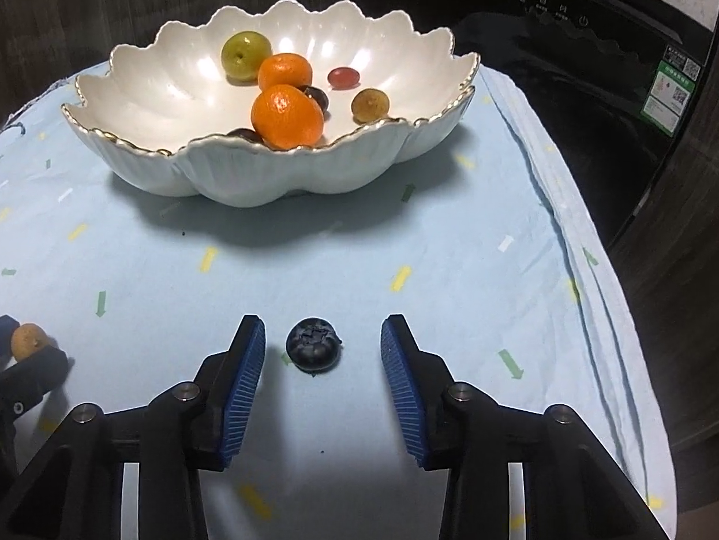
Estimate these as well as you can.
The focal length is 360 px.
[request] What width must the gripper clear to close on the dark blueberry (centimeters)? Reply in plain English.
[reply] The real-world width of the dark blueberry is close to 2.1cm.
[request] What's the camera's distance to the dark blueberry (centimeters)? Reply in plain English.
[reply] In this image, the depth of the dark blueberry is roughly 13.1cm.
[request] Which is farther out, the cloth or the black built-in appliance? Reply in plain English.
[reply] Depth comparison of the cloth and the black built-in appliance: the farther is the black built-in appliance.
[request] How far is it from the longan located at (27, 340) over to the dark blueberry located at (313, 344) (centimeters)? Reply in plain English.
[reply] In the real scene, the longan and the dark blueberry are separated by 13.2cm, point to point.
